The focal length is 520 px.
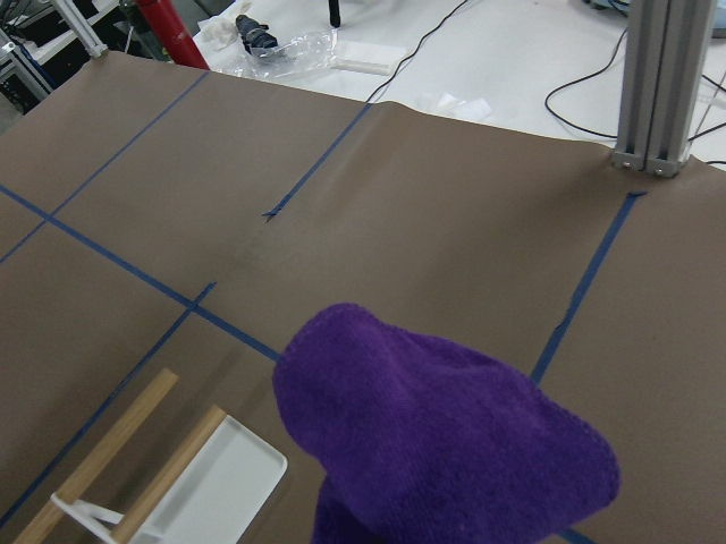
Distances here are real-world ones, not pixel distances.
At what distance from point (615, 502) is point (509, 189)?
346 mm

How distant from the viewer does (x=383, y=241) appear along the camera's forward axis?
2.044 feet

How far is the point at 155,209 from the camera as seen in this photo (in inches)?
31.38

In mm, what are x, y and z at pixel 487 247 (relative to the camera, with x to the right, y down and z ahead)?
(134, -25, 574)

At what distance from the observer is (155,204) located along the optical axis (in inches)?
31.68

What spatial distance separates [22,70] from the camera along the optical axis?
63.25 inches

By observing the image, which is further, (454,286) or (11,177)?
(11,177)

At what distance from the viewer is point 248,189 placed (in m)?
0.759

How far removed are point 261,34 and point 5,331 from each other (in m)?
0.804

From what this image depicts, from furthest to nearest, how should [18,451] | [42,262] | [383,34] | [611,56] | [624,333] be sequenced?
[383,34] > [611,56] > [42,262] > [18,451] > [624,333]

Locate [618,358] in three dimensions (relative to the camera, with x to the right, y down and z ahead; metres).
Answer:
(0.224, 0.078, 0.462)

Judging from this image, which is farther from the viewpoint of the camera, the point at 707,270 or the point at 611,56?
the point at 611,56

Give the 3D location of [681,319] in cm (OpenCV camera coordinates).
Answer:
(28.2, 4.3, 46.6)

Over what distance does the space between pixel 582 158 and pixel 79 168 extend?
2.733 feet

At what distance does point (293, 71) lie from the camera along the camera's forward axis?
110.3 cm

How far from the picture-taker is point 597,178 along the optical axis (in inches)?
23.01

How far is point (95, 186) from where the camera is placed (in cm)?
88.8

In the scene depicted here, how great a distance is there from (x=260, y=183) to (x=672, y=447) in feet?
1.935

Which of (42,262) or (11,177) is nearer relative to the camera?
(42,262)

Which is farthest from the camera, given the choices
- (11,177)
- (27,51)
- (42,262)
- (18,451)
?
(27,51)

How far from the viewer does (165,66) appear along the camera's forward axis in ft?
3.552

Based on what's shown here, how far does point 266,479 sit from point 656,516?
0.325 meters

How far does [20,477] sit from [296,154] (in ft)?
1.729
